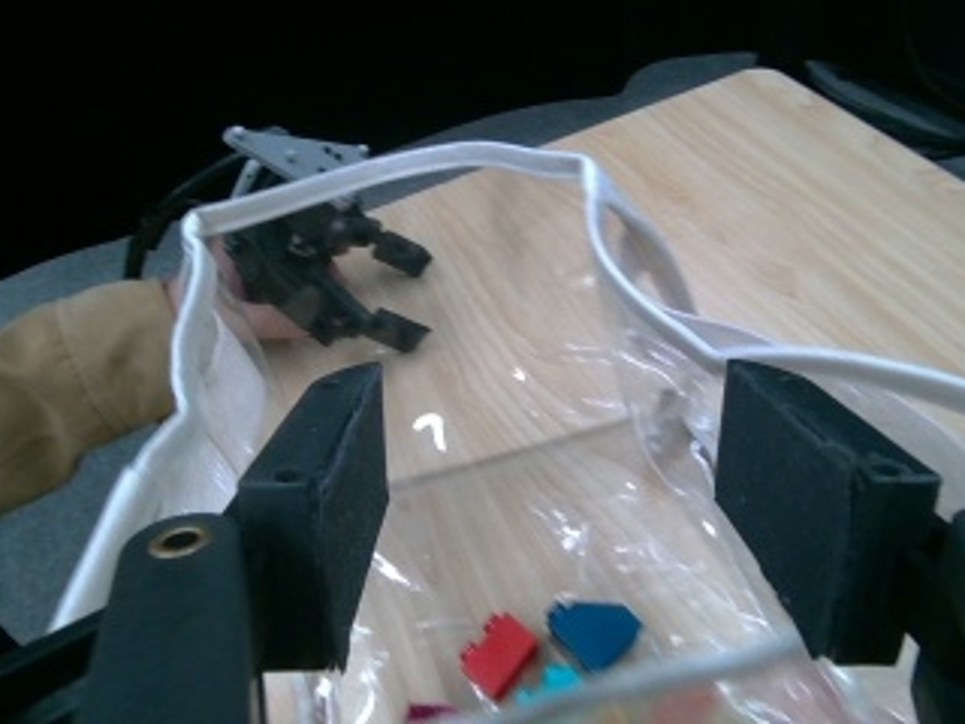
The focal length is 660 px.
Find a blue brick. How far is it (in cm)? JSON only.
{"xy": [592, 631], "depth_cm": 28.7}
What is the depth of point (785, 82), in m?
0.593
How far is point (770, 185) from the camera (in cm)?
50.8
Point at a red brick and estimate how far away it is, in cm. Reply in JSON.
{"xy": [499, 656], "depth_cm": 29.3}
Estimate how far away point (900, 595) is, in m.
0.072
